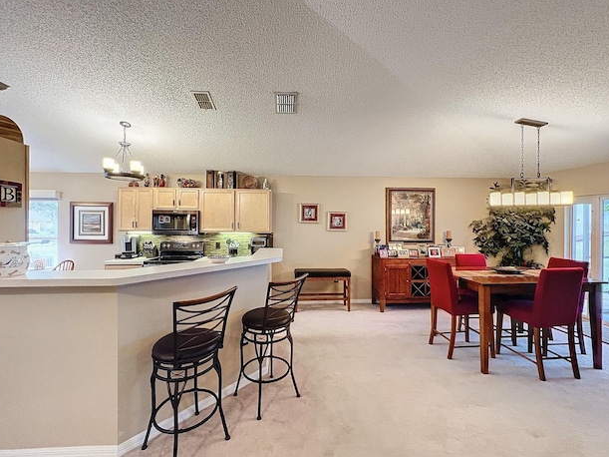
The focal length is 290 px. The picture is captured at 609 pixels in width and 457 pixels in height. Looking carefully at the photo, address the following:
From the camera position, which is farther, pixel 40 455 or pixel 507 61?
pixel 507 61

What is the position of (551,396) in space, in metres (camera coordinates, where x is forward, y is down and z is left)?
(2.47, 1.44, -2.12)

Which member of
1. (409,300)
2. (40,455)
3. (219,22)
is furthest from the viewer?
(409,300)

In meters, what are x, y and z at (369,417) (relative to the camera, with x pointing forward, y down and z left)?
(2.18, 1.43, -0.49)

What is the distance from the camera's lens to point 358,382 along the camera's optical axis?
2.66m

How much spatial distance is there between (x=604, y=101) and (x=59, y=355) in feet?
17.4

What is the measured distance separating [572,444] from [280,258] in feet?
8.35

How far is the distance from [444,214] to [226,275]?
15.5ft

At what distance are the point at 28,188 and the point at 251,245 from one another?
10.2 ft

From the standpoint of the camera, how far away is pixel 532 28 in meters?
2.23

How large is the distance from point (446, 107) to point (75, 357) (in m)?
4.17

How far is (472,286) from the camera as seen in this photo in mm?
3167

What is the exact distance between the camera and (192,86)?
3078mm

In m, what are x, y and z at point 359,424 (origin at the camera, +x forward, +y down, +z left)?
(2.10, 1.43, -0.40)

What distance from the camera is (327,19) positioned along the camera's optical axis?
2.30 meters

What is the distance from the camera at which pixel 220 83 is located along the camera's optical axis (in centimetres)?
304

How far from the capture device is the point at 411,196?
5604 millimetres

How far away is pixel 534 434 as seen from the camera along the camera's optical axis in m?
2.02

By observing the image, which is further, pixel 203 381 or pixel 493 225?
pixel 493 225

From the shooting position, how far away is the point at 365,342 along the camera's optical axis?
360 centimetres

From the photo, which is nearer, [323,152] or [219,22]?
[219,22]

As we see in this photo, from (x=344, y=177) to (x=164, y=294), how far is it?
422cm

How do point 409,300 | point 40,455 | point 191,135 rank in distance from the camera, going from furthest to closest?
point 409,300 → point 191,135 → point 40,455
